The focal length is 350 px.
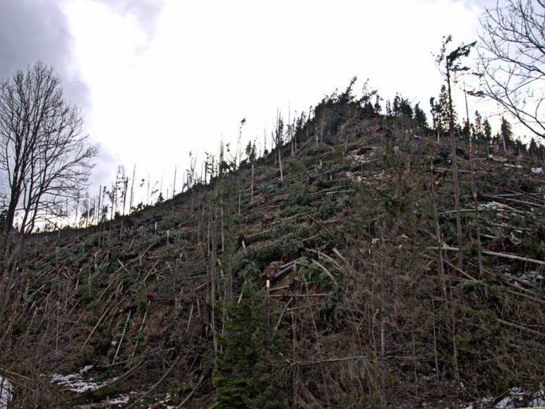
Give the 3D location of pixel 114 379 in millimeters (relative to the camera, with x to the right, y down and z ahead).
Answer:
(-6223, 6900, 13730)

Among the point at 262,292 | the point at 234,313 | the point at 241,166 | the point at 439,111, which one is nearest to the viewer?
the point at 234,313

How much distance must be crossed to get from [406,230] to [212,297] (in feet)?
27.6

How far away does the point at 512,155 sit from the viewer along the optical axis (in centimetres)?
3018

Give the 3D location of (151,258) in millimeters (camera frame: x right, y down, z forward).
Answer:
(-8113, 3640, 23369)

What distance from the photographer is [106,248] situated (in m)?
28.6

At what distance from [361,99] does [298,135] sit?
928 cm

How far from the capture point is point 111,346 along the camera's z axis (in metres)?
16.3

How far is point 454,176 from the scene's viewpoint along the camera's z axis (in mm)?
14019

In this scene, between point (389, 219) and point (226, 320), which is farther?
point (226, 320)

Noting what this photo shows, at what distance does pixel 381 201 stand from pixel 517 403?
495 cm

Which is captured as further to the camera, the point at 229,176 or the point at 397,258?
the point at 229,176

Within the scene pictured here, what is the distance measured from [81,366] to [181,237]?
11302mm

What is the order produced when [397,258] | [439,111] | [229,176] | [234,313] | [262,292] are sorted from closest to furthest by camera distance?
[397,258], [234,313], [262,292], [229,176], [439,111]

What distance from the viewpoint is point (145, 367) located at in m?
14.1

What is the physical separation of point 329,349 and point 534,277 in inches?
251

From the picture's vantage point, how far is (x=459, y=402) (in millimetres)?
8029

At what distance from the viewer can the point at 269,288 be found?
1412cm

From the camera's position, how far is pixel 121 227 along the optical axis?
3541cm

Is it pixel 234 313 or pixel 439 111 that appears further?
pixel 439 111

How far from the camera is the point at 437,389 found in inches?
324

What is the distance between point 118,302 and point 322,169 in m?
18.2

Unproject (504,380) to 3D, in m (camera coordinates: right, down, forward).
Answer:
(5.09, 3.86, 7.82)
